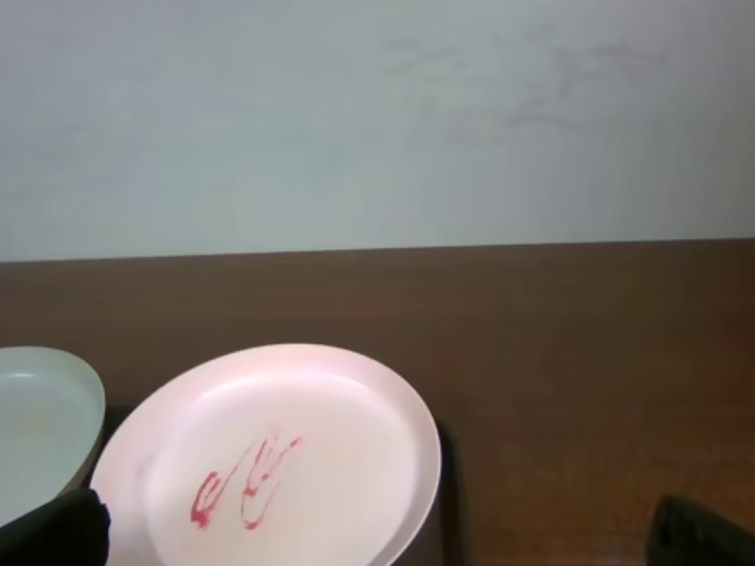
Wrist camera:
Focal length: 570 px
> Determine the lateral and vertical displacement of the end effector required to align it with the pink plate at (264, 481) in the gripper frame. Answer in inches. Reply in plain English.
In the end effector's frame, pointing the fingers straight at the pink plate at (264, 481) calls for a shift of 2.5in to the left and 5.8in down.
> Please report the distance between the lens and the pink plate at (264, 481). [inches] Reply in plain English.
The range from the camera to the pink plate at (264, 481) is 12.6in.
